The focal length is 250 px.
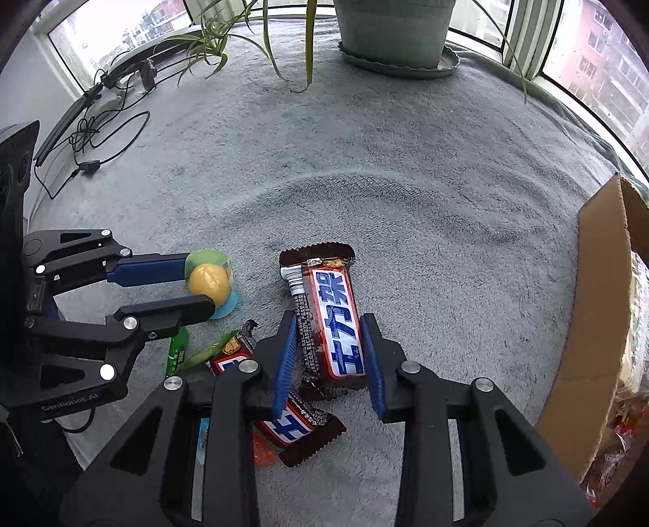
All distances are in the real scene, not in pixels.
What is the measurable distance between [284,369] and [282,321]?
2.9 cm

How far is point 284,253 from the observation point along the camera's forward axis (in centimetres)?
13.4

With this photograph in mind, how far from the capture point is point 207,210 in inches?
6.61

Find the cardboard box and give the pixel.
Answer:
[587,324]

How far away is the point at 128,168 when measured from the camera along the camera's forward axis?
8.33 inches

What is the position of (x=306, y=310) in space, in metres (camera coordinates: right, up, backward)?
(-0.009, -0.025, -0.113)

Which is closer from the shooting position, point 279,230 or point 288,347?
point 288,347

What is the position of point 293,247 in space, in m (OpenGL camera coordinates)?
(-0.019, 0.005, -0.148)

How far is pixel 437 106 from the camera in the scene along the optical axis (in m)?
0.187

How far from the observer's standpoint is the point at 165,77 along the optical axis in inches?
12.42

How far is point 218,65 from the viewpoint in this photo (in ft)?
0.888

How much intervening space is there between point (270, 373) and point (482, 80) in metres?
0.360

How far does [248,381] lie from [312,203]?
0.383 ft

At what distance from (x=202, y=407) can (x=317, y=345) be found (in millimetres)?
57

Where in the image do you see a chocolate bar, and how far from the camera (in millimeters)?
(333, 320), 109 millimeters

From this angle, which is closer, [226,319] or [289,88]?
[226,319]

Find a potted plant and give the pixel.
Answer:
[393, 28]

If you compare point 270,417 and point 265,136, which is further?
point 265,136

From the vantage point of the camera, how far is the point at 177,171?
0.191 metres

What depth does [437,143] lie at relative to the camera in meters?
0.169
